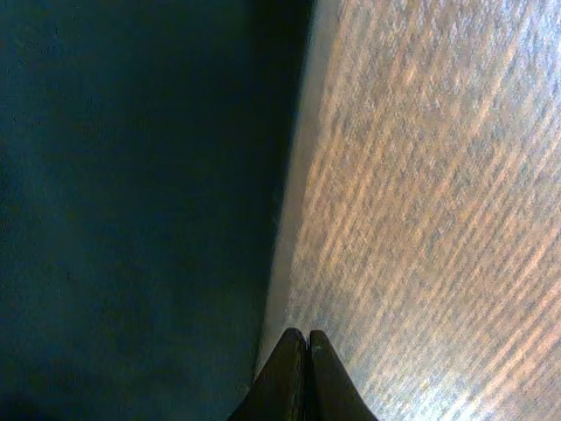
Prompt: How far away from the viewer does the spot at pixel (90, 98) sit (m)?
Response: 0.117 m

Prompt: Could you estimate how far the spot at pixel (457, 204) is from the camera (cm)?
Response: 9.1 cm

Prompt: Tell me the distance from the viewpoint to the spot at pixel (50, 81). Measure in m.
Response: 0.119 m

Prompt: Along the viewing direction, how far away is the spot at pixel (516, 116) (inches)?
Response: 3.2 in

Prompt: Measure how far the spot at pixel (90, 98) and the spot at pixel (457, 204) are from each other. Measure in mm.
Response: 109 mm

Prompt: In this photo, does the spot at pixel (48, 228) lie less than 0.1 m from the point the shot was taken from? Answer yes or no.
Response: no

